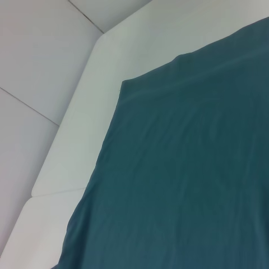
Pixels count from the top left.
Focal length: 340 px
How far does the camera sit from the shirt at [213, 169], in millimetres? 471 mm
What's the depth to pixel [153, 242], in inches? 18.9 in
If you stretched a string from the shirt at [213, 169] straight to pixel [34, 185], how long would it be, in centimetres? 57.3 cm
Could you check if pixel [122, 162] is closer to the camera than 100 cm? Yes
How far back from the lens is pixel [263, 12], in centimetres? 58.3 cm
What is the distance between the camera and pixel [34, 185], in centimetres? 89.9 cm
